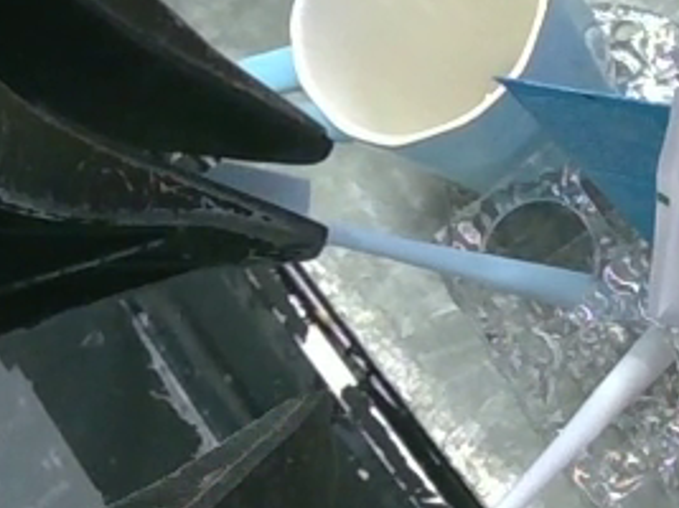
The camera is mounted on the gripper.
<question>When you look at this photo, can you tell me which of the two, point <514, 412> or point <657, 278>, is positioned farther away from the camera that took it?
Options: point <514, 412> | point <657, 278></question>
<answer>point <514, 412></answer>
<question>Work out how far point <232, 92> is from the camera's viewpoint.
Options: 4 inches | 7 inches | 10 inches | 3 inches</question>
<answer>10 inches</answer>
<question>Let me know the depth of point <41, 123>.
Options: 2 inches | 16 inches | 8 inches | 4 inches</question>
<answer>8 inches</answer>
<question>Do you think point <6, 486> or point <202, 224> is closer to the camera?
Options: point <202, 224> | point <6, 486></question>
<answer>point <202, 224></answer>
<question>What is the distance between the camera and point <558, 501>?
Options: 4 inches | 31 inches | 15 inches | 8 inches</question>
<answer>15 inches</answer>
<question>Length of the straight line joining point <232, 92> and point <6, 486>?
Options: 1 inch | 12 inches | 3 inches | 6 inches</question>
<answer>12 inches</answer>
